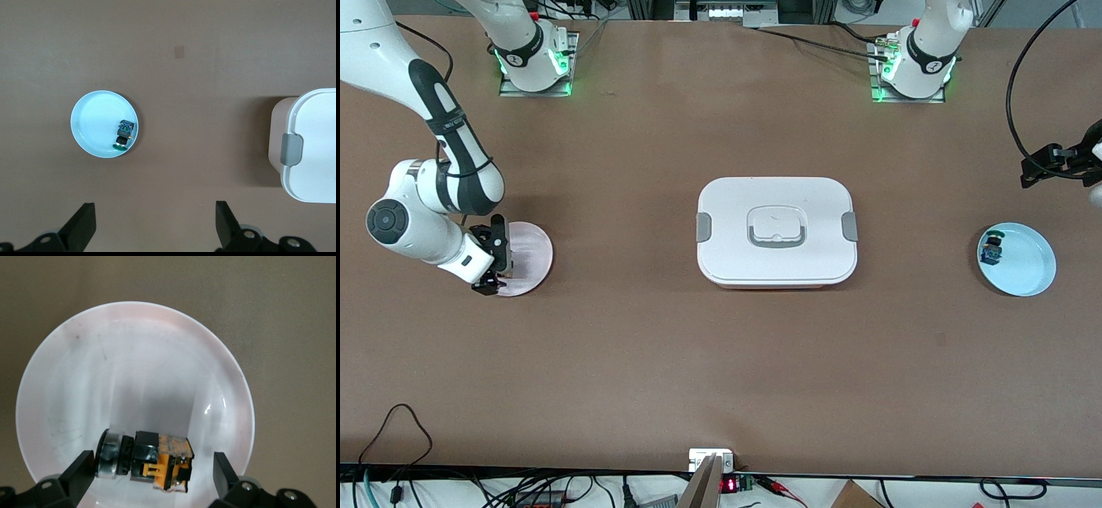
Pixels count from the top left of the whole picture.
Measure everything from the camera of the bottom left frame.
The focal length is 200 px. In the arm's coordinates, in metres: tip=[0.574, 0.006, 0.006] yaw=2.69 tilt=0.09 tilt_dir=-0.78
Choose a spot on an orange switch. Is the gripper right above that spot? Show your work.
Orange switch: at (163, 463)
Spot straight below the gripper: (155, 456)
Gap right in the picture ≈ 0.008 m
Gap up in the picture ≈ 0.006 m, ignoring height (the point only appears below the landing spot because of the viewpoint)
Picture right, in the arm's axes = (cos(yaw), sin(yaw)) = (cos(2.69), sin(2.69)) = (-0.900, 0.436)
Picture up, in the arm's axes = (-sin(yaw), cos(yaw)) = (-0.436, -0.900)
Move = gap right × picture right + gap up × picture up = 0.008 × (-0.900, 0.436) + 0.006 × (-0.436, -0.900) = (-0.010, -0.002) m
Target = tip + move = (0.574, 0.006) + (-0.010, -0.002) = (0.564, 0.004) m
Length of the move = √((-0.010)² + (-0.002)²) = 0.010 m
Lined up (within 0.02 m)? 0.010 < 0.02, so yes
